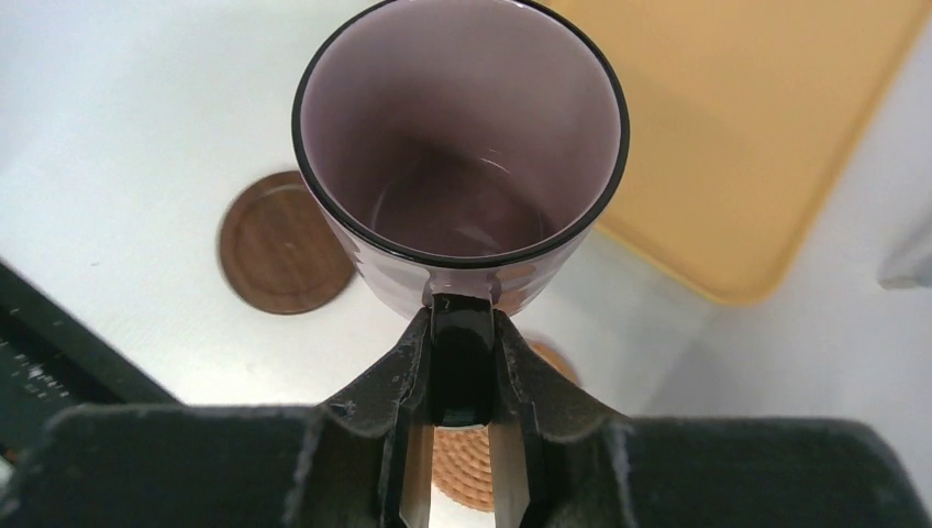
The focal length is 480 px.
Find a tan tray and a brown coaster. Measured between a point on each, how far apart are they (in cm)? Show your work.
Tan tray: at (755, 77), depth ≈ 30.8 cm
Brown coaster: at (286, 264), depth ≈ 28.5 cm
Gap in the image plane ≈ 32.2 cm
Depth gap = 30.8 − 28.5 = 2.3 cm
Straight-line distance = √(gap in the image plane² + depth gap²) = √(32.2² + 2.3²) = 32.3 cm
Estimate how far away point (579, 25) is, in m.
0.316
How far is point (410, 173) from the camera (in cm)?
17.9
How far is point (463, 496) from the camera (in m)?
0.262
